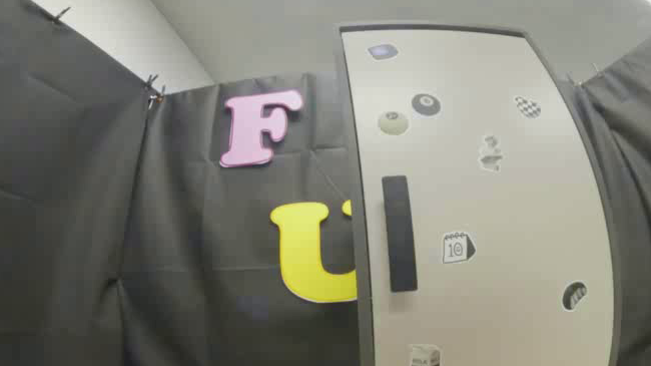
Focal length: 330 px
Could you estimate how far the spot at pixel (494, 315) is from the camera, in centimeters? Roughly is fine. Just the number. 31
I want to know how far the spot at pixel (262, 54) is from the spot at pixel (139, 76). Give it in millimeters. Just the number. 1578
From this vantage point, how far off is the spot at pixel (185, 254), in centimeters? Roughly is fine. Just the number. 88
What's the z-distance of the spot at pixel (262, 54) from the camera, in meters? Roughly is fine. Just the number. 2.55
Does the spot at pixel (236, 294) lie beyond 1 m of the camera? nope
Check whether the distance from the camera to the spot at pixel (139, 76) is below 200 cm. yep
